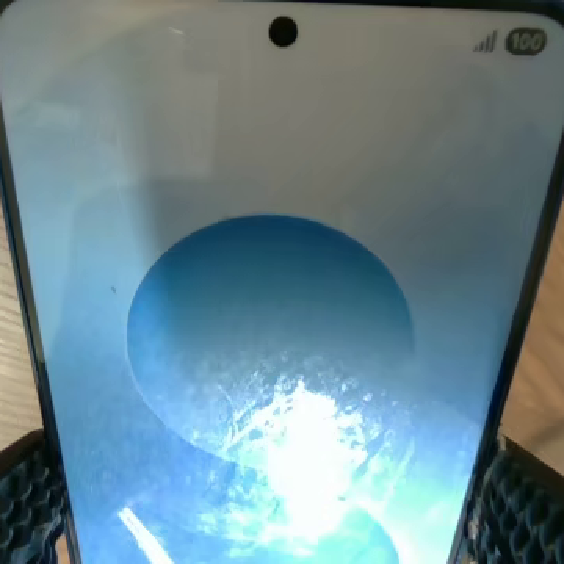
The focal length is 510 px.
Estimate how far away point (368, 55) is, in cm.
6.0
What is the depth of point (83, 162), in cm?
6.7
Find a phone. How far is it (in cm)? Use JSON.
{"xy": [284, 163], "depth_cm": 6.6}
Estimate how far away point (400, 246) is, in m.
0.07
